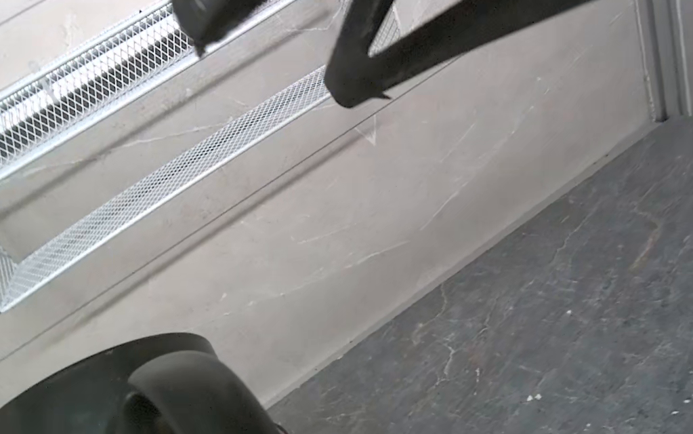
Estimate the camera's range to the spot at pixel (x=540, y=350). Reply in plain English.
Answer:
18.2 inches from the camera.
What is the depth value of the spot at pixel (x=375, y=153)? Reply in plain English.
Answer:
Somewhere near 23.3 inches.
Can you tell me which is farther away, the spot at pixel (x=9, y=318) or the spot at pixel (x=461, y=170)? Reply in plain English.
Answer:
The more distant is the spot at pixel (x=461, y=170).
Along the viewing direction, how far away is the spot at pixel (x=605, y=72)? Reply in plain English.
Answer:
28.1 inches or so.
how far away is the spot at pixel (x=633, y=114) from the camera in this shot
Reply in plain English.
Answer:
It's about 29.5 inches away.
